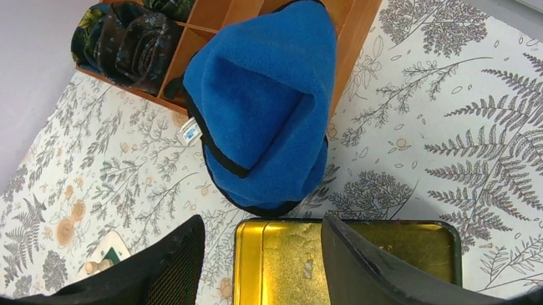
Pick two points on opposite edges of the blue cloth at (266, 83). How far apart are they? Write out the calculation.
True span ≈ 13.6 cm
Opposite edges: (245, 21), (304, 197)
Span in the image = √((304 - 245)² + (197 - 21)²) = 186 px
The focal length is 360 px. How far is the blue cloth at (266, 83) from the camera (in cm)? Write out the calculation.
Depth = focal length · true span / span in the image = 360 · 13.6 / 186 = 26.3 cm
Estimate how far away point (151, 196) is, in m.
0.44
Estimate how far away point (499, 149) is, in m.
0.27
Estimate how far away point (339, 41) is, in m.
0.30
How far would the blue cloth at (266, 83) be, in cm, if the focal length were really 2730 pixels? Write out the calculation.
Depth = focal length · true span / span in the image = 2730 · 13.6 / 186 = 199.6 cm
